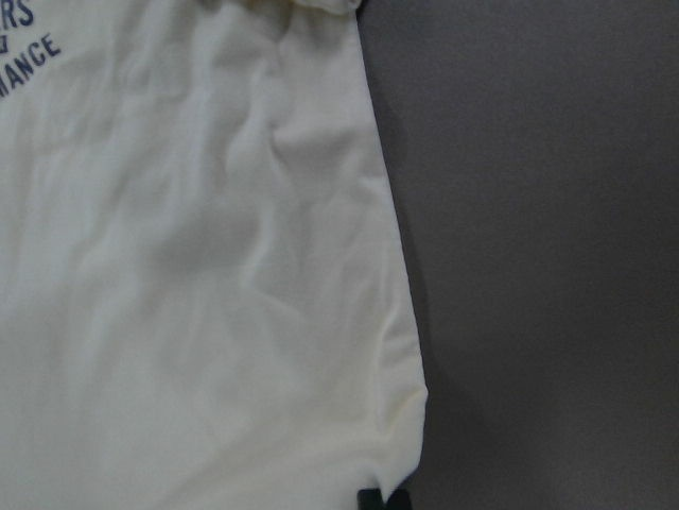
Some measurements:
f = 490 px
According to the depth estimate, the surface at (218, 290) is 18.7 cm from the camera.
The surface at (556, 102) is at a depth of 16.6 cm.
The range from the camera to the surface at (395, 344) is 17.8 cm.
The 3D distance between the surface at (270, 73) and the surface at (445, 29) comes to 6.4 cm.
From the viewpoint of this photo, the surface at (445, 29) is 17.1 cm away.
